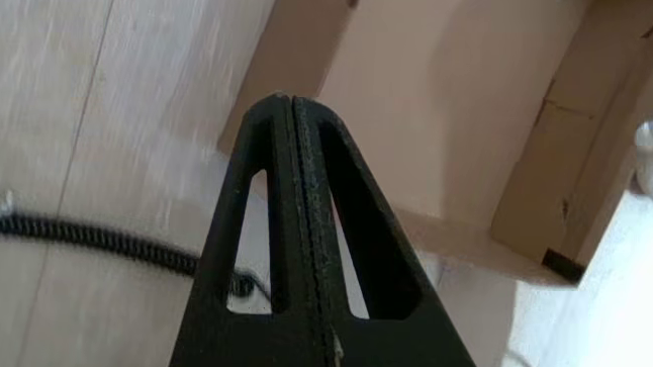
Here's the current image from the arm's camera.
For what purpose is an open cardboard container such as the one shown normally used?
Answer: Storage
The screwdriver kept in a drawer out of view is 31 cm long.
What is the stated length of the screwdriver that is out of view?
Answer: 31 cm
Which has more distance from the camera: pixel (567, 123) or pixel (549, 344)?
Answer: pixel (549, 344)
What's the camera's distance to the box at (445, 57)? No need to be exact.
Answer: 25 inches
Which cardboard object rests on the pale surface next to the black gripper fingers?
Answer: Box
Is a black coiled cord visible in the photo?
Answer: Yes, it is.
